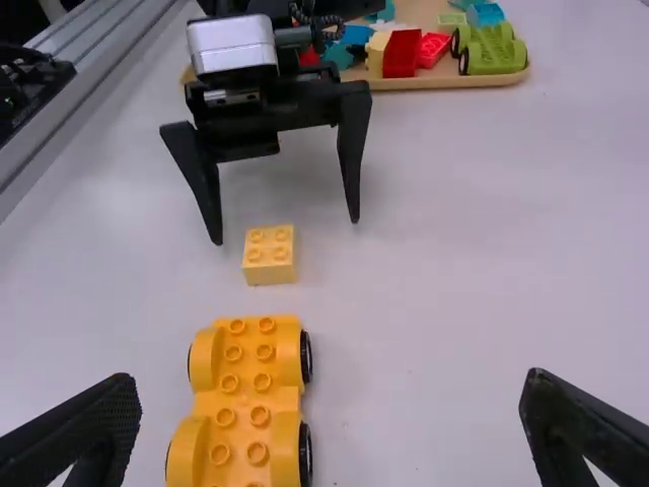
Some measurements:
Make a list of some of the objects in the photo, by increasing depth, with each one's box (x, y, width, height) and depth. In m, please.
1. yellow toy brick: [166, 316, 146, 171], 0.197 m
2. yellow toy brick: [241, 224, 55, 62], 0.253 m
3. red toy brick: [382, 29, 40, 49], 0.402 m
4. yellow toy brick: [365, 30, 26, 47], 0.405 m
5. green toy car base: [450, 22, 77, 53], 0.407 m
6. red toy brick: [418, 32, 33, 37], 0.443 m
7. green toy brick: [437, 12, 30, 21], 0.455 m
8. wooden tray: [342, 0, 188, 90], 0.534 m

